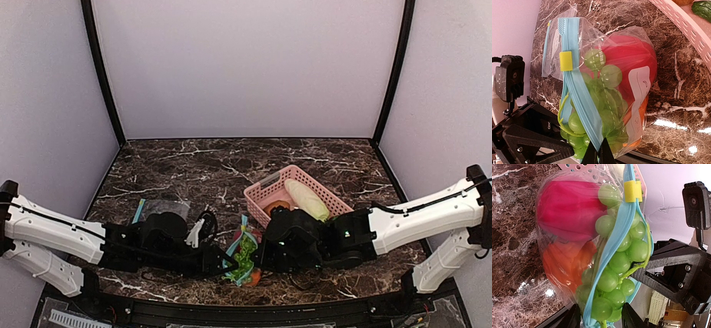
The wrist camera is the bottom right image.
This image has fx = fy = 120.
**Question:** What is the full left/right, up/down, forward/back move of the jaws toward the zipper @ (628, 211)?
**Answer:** Right: 1.8 cm / up: 7.8 cm / forward: 1.6 cm

